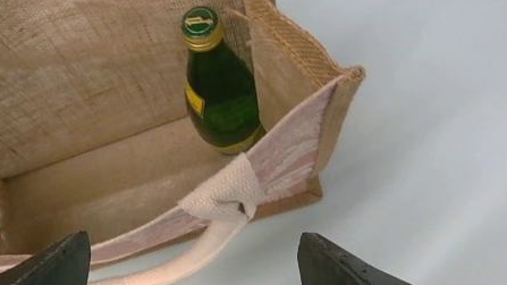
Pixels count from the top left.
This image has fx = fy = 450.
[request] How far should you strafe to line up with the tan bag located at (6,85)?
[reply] Left 0.16 metres
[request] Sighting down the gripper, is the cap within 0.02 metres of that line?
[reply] Nope
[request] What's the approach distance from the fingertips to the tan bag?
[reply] Approx. 0.23 metres
